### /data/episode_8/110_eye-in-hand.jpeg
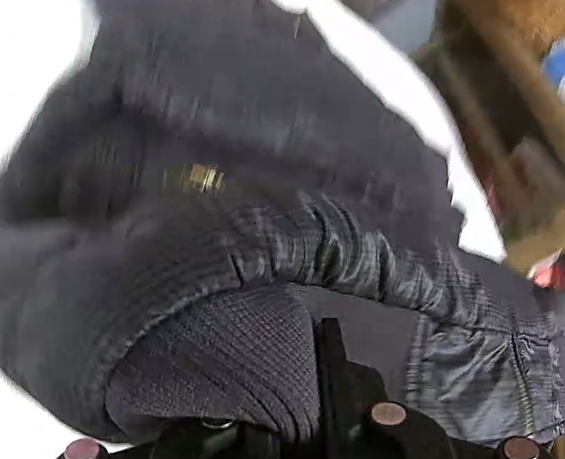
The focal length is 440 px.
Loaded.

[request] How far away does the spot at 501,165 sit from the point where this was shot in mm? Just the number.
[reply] 993
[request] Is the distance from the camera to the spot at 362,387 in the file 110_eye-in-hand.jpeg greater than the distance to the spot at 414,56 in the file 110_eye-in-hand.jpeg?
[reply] nope
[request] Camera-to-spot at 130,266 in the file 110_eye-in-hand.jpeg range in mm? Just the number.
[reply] 96
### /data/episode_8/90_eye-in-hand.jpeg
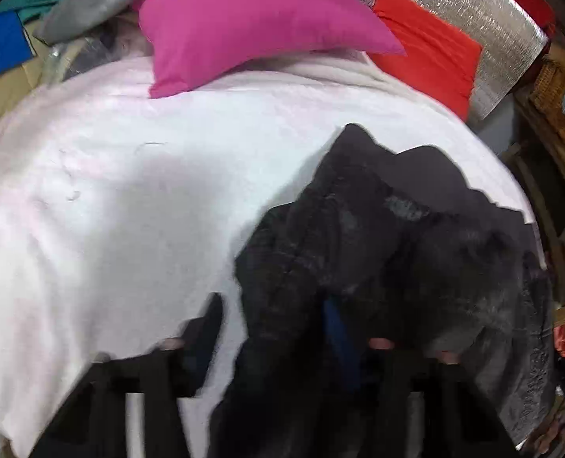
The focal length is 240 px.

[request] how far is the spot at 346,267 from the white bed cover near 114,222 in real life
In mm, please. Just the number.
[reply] 159
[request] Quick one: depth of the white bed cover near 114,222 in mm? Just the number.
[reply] 144
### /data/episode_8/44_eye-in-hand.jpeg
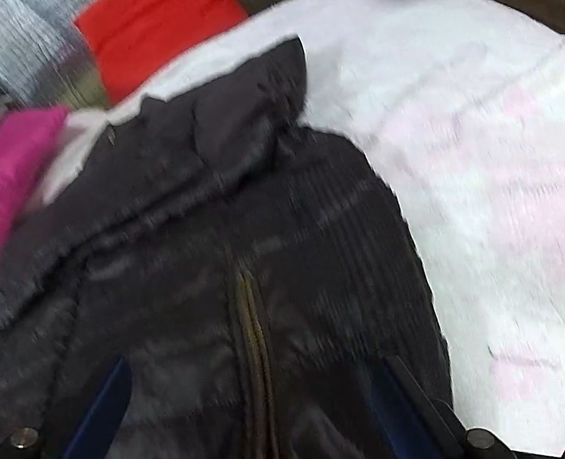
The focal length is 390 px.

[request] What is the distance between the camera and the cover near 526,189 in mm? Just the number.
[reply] 200
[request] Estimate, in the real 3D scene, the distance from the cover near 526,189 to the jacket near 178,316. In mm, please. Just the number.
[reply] 230
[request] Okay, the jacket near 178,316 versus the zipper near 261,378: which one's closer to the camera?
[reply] zipper
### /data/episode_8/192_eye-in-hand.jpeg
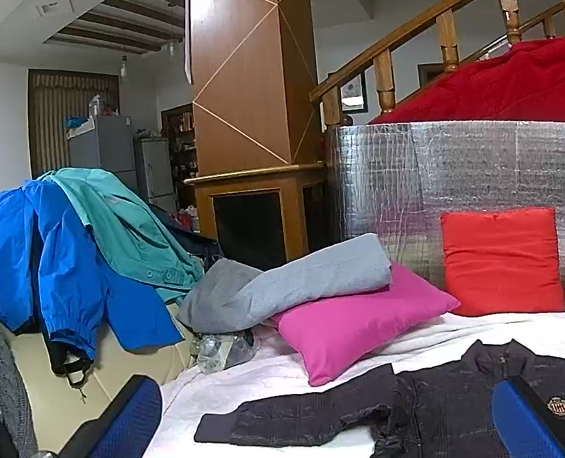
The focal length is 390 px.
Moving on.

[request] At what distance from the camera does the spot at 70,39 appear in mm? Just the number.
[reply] 3571
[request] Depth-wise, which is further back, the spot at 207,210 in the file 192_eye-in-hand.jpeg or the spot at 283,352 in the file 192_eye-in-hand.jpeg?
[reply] spot at 207,210 in the file 192_eye-in-hand.jpeg
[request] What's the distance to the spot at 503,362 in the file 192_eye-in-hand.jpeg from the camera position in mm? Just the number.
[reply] 668
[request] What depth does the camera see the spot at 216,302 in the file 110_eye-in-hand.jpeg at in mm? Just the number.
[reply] 96
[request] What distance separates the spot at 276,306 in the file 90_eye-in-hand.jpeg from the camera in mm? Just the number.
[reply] 116
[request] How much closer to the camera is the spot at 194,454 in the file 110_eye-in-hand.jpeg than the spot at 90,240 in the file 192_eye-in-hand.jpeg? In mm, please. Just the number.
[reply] 734
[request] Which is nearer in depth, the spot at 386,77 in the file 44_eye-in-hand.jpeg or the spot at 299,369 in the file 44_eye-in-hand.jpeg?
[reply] spot at 299,369 in the file 44_eye-in-hand.jpeg
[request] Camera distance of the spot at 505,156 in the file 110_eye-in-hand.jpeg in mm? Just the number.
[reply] 989
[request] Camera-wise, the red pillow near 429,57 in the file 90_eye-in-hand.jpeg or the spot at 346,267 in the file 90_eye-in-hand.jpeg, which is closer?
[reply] spot at 346,267 in the file 90_eye-in-hand.jpeg
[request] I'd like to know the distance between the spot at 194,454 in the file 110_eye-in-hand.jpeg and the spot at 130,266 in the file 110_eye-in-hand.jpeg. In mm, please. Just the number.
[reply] 46
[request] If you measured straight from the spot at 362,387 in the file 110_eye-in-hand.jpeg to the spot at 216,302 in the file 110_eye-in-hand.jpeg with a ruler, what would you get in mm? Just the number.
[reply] 38
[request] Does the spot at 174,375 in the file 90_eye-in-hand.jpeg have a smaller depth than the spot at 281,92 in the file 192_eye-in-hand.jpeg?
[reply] yep
